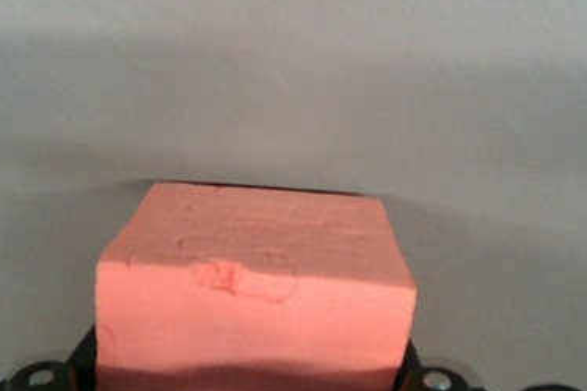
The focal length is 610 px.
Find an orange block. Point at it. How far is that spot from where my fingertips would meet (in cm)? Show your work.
Where the fingertips would meet: pixel (255, 345), depth ≈ 16.4 cm
Orange block: pixel (255, 308), depth ≈ 11.7 cm
Ahead = object depth - fingertip depth = 11.7 - 16.4 = -4.7 cm
Right of the fingertips ≈ 0.3 cm
Down from the fingertips ≈ -2.5 cm
Total distance = sqrt(ahead^2 + right^2 + down^2) = sqrt((-4.7)^2 + 0.3^2 + (-2.5)^2) = 5.3 cm
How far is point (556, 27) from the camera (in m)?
0.164
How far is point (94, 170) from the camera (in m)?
0.171
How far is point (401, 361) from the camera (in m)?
0.123
